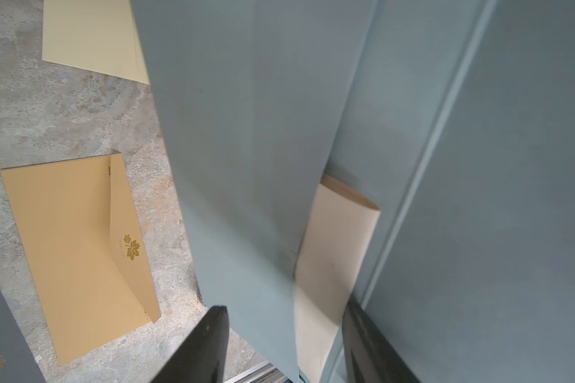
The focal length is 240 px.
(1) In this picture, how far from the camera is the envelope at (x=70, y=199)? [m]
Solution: Looks like 0.285 m.
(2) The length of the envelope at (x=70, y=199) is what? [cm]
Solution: I'd put the envelope at (x=70, y=199) at 21.6 cm.
